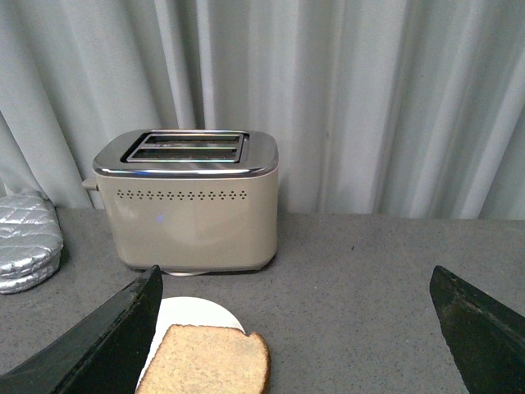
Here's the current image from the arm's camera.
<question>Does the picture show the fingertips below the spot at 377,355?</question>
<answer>no</answer>
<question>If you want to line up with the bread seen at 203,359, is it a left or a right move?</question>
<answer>left</answer>
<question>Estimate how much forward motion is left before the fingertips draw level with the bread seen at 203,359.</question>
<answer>15 cm</answer>
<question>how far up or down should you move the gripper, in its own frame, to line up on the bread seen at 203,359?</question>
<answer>26 cm down</answer>
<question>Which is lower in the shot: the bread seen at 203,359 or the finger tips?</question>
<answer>the bread seen at 203,359</answer>
